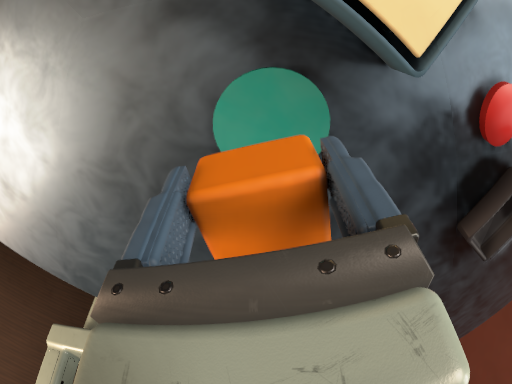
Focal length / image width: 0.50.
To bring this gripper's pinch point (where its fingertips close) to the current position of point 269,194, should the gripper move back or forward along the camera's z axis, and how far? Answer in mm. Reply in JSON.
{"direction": "back", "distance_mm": 27}

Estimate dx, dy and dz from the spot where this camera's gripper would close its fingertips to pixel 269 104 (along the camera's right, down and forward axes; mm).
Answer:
(11, -58, 46)

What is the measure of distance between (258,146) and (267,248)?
0.062 meters

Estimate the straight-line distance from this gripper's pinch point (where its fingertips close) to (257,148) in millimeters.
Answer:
14

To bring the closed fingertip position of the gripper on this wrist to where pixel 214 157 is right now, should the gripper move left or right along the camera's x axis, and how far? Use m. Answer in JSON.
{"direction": "left", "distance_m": 0.026}

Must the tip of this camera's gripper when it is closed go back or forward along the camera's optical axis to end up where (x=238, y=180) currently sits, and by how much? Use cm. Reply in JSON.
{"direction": "back", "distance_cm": 2.5}

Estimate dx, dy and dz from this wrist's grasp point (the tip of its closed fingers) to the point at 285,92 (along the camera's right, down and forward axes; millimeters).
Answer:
(24, -67, 40)

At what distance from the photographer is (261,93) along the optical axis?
0.634 ft

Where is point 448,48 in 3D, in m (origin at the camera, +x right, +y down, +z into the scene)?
(0.180, -0.134, 0.165)

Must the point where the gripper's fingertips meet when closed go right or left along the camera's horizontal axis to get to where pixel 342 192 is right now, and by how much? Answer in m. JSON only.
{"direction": "right", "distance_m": 0.035}

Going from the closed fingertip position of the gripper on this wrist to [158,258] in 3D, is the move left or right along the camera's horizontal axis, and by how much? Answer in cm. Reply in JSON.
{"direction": "left", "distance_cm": 3.8}

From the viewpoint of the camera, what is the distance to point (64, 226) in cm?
28.2

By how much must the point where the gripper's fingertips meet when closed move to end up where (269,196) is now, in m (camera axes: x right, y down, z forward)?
(0.007, 0.015, -0.026)

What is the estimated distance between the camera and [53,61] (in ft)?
0.541

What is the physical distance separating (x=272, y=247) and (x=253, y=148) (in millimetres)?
60

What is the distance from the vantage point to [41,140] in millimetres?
210

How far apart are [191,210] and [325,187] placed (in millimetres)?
71

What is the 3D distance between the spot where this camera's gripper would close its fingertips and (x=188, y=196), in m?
0.044

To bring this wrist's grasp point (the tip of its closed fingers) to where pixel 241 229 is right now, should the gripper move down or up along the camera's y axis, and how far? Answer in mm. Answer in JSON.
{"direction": "down", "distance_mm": 33}

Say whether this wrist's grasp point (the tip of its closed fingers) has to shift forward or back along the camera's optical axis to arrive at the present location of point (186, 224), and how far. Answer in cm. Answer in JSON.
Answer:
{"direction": "back", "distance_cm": 1.8}
